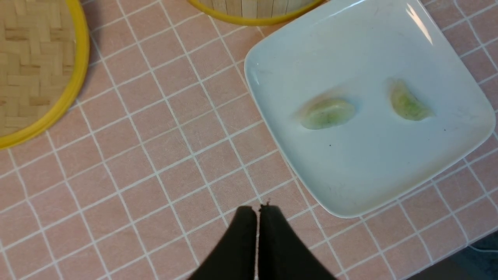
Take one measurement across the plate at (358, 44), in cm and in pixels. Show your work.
True size ≈ 23.9 cm
Edge pixels: (281, 150), (449, 44)
Size in the image = √((449 − 281)² + (150 − 44)²) = 199 px
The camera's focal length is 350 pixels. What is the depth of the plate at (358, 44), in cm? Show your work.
Distance = focal length × true size ÷ size in the image = 350 × 23.9 ÷ 199 = 42.0 cm
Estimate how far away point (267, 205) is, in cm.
40.5
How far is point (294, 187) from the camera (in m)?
0.412
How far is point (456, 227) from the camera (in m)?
0.410
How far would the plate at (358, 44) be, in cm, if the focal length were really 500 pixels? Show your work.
Distance = focal length × true size ÷ size in the image = 500 × 23.9 ÷ 199 = 60.1 cm
